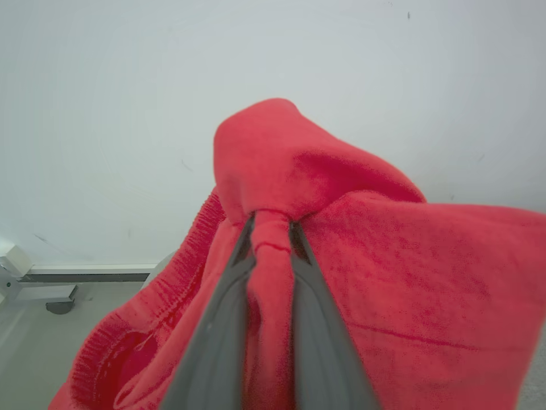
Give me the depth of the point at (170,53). ~403 millimetres
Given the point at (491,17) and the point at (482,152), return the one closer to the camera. the point at (491,17)
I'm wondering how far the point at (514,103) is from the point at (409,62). ~204 millimetres
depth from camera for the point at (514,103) ~454 millimetres
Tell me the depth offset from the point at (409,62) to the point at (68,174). ~88 millimetres
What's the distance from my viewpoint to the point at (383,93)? ~443 millimetres
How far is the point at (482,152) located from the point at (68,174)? ~772 millimetres
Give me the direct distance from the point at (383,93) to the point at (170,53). ~329 millimetres
